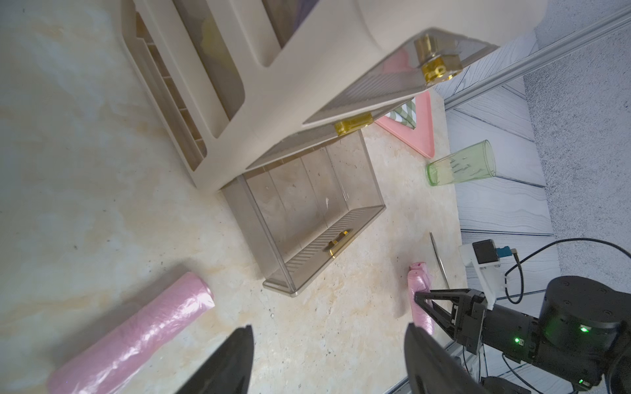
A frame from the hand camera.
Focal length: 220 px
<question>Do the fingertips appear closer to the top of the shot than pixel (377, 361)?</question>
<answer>Yes</answer>
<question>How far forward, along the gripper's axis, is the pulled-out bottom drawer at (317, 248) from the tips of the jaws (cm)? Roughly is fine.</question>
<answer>16 cm</answer>
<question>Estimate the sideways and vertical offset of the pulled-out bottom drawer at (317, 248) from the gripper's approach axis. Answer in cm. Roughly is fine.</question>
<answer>1 cm to the left, 8 cm down</answer>
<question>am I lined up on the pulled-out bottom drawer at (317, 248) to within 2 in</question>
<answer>No</answer>
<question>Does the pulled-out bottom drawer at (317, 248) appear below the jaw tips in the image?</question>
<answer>No</answer>
